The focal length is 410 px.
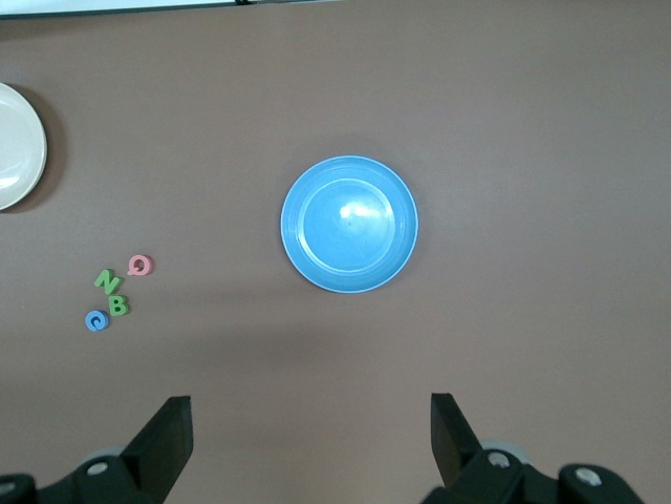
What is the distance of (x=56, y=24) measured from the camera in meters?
0.612

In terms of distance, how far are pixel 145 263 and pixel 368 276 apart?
343 millimetres

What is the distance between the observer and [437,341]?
0.610 m

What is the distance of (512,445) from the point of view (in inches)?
24.09

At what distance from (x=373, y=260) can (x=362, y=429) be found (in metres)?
0.262

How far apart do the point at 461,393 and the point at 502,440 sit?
0.096 m

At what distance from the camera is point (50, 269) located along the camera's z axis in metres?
0.634

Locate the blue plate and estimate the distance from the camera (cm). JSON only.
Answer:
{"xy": [348, 225], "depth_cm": 60.2}

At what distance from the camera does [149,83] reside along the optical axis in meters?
0.611

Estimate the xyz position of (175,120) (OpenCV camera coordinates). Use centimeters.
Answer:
(-24.7, -20.2, 61.2)

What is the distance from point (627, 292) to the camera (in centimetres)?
59.3

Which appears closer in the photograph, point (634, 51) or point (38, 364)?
point (634, 51)

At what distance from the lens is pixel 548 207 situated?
59.3 centimetres

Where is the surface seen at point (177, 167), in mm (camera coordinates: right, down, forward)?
(-244, -131, 616)

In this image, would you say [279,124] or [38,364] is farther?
[38,364]

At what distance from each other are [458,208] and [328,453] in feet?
1.390

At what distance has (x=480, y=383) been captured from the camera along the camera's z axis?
610mm
